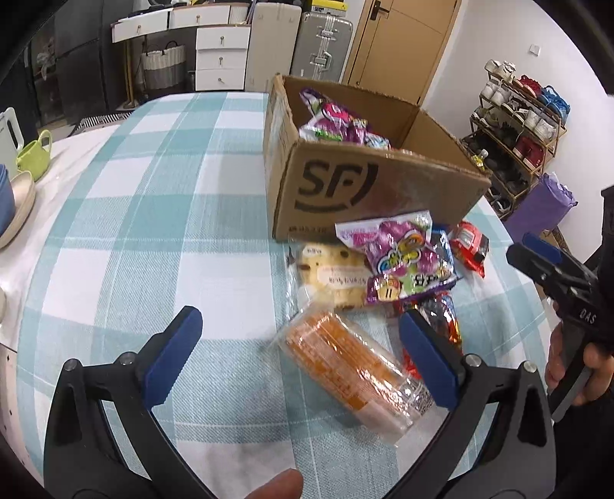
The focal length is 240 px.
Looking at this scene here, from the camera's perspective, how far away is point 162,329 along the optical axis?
0.467 feet

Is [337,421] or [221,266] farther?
[221,266]

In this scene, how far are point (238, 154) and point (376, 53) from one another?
7.117 feet

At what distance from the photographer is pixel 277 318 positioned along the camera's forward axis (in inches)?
6.60

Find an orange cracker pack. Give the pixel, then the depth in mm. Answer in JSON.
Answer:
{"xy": [345, 369], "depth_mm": 121}

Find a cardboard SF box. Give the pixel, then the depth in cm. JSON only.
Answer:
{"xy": [357, 180], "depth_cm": 15.8}

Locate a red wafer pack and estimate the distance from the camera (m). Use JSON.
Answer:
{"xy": [468, 246], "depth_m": 0.226}

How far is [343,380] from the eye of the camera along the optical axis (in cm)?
11.8

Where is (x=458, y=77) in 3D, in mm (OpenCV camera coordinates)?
(1504, -1543, 1463)

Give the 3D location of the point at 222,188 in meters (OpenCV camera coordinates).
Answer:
(-0.083, -0.055, 0.239)

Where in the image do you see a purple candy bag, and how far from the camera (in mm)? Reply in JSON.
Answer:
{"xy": [399, 261], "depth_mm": 167}

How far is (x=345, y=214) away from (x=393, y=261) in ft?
0.176

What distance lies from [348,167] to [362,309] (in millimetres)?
113

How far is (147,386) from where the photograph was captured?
0.172 feet

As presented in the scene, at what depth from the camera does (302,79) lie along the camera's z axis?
8.69 inches

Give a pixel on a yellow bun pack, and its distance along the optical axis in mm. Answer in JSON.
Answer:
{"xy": [330, 276], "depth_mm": 181}

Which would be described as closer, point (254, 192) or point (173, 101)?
point (254, 192)

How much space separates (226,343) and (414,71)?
2.608 meters

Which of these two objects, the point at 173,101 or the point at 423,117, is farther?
the point at 173,101

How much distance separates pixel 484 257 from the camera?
8.56 inches

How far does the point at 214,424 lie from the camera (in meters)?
0.111

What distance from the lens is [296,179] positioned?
152 millimetres
